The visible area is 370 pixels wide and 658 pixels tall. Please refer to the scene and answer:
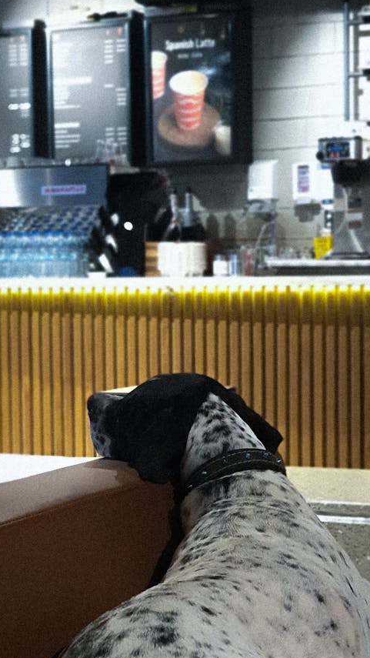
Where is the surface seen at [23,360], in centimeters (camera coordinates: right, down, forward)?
(-92, 18, 643)

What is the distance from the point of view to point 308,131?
8821 millimetres

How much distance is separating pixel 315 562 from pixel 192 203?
23.8ft

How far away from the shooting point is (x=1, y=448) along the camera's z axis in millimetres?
6522

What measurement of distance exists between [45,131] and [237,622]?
8.03m

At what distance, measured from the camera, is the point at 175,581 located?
1.76 m

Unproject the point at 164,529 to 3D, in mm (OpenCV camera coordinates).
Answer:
(-40, 391, 2187)

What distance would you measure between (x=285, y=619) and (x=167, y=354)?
443 centimetres

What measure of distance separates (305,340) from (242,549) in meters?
4.07

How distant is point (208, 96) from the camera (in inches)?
345

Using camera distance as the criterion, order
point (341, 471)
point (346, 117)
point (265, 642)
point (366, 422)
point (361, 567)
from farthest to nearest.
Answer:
point (346, 117) → point (366, 422) → point (341, 471) → point (361, 567) → point (265, 642)

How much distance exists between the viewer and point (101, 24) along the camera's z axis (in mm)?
8986

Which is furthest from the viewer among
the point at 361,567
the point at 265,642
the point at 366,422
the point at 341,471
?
the point at 366,422

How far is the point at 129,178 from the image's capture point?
22.6ft

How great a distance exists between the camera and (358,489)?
10.0 ft

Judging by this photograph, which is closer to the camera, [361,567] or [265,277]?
[361,567]

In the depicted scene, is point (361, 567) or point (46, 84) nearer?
point (361, 567)

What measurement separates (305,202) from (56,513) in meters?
7.13

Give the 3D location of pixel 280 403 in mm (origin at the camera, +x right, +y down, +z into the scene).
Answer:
(505, 396, 5990)

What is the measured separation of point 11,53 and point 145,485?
25.4ft

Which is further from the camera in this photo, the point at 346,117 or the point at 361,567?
the point at 346,117

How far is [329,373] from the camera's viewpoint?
5855 mm

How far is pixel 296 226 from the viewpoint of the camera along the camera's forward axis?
29.1 feet
